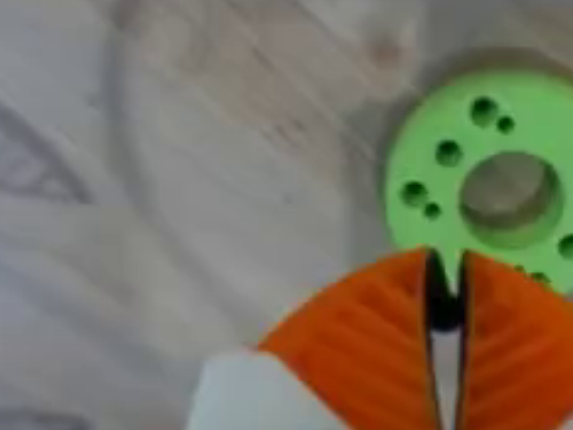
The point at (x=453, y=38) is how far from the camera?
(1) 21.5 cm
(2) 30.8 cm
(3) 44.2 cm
(2)
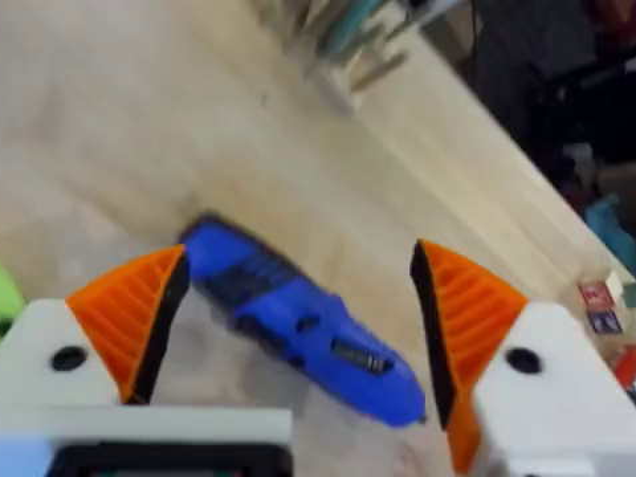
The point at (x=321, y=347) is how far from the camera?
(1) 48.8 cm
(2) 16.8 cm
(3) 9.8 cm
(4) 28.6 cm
(4)
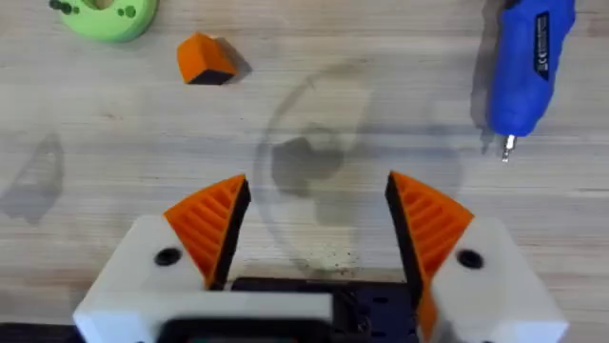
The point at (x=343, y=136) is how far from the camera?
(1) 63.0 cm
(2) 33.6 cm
(2)
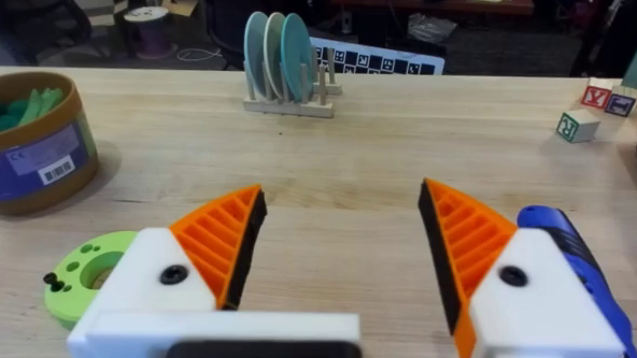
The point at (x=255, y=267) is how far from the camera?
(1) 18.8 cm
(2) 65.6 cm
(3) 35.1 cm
(3)
